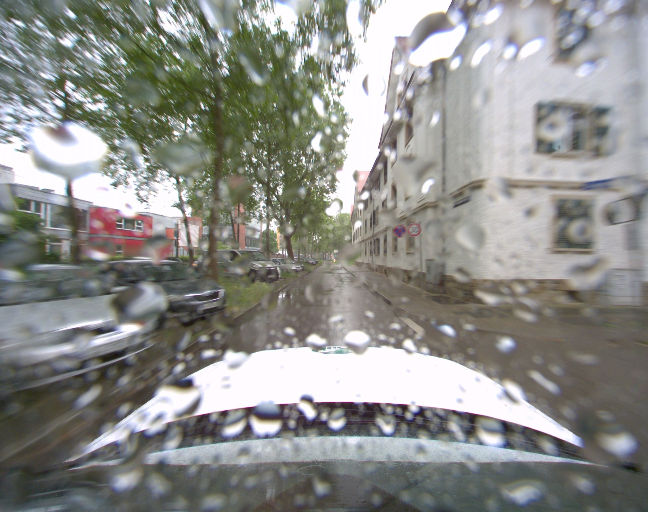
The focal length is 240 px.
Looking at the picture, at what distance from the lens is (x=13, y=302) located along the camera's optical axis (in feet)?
8.24

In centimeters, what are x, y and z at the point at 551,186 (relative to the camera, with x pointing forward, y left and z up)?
(765, -703, 212)

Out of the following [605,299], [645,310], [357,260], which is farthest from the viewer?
[357,260]

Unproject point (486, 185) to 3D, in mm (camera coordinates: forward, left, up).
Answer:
(7537, -4918, 2122)

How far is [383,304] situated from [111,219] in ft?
119

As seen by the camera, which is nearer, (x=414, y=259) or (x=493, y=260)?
(x=493, y=260)

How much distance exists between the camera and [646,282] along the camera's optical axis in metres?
7.47

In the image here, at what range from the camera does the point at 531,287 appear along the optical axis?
747cm

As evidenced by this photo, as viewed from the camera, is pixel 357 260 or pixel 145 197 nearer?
pixel 145 197

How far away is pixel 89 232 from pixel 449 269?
38.7 metres

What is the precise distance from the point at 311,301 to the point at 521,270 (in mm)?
6634

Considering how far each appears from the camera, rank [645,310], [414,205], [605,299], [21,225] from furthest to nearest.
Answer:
[21,225] > [414,205] > [605,299] > [645,310]

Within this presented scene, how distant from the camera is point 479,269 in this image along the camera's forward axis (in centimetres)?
754

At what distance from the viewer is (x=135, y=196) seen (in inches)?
667

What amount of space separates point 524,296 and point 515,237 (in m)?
1.78

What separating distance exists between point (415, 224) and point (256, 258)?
8052 mm

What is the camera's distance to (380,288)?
10.7 m

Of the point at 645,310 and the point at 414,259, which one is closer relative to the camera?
the point at 645,310

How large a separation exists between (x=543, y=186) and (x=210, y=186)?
452 inches

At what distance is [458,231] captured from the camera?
861 cm

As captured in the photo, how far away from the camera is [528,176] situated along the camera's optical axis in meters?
7.50

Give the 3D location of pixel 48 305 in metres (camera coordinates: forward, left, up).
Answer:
(2.67, 3.08, -0.55)

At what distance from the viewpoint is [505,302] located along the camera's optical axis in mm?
7039
